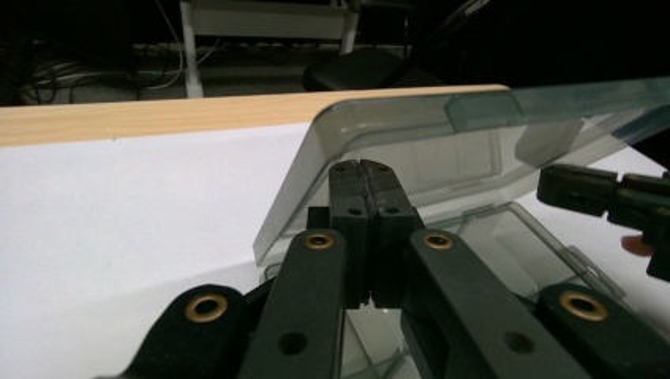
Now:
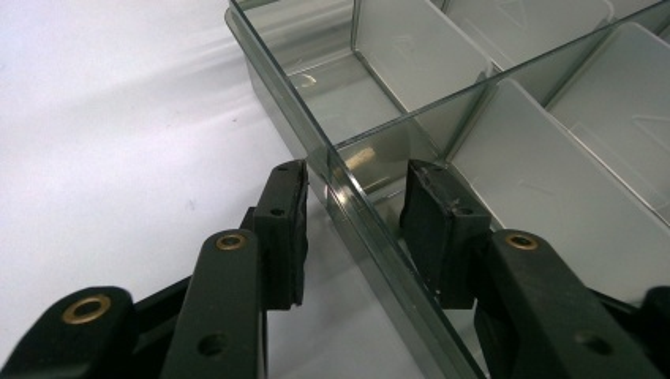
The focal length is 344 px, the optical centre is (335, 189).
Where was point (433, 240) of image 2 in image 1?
on the gripper
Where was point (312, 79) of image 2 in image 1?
hidden
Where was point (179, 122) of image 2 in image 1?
hidden
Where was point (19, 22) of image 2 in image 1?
[125, 230]
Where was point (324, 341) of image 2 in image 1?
out of view
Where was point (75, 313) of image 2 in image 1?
on the gripper
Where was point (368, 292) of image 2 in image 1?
out of view
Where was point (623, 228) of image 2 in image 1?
out of view
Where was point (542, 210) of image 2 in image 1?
out of view
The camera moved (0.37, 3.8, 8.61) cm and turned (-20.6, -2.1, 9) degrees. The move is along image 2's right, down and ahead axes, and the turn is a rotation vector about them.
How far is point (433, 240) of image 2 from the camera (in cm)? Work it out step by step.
In image 1: it moves with the camera, so can't triangulate
Depth by eye ≈ 7.5 cm
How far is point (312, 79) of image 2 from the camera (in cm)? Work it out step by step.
In image 1: hidden, so can't triangulate
Depth by eye ≈ 14.0 cm
